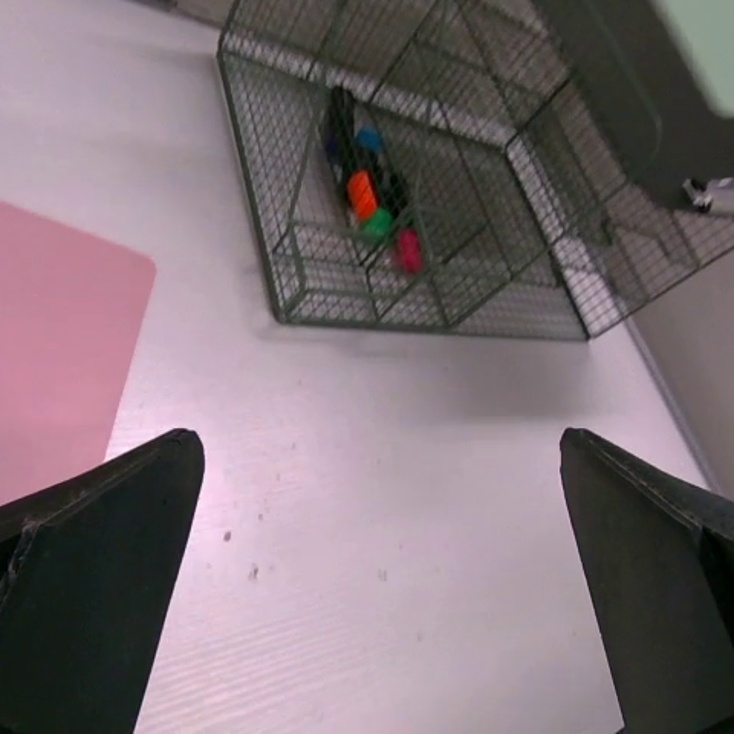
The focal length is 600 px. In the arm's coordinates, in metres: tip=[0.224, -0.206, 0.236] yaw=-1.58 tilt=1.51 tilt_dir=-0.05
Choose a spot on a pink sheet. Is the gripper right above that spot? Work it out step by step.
Pink sheet: pixel (26, 305)
Where the gripper would land: (154, 626)
Offset right in the image ~ -0.115 m
Offset up in the image ~ 0.167 m
Image right, in the arm's axes = (cos(yaw), sin(yaw)) = (cos(-1.58), sin(-1.58)) = (-0.009, -1.000)
Image up, in the arm's axes = (-sin(yaw), cos(yaw)) = (1.000, -0.009)
Move = offset right * image right + offset up * image up = -0.115 * (-0.009, -1.000) + 0.167 * (1.000, -0.009) = (0.168, 0.113) m
Target = tip + move = (0.224, -0.206) + (0.168, 0.113) = (0.392, -0.093) m
Length of the move = sqrt(0.168**2 + 0.113**2) = 0.202 m
Lined up (within 0.02 m)? 0.202 >= 0.02, so no
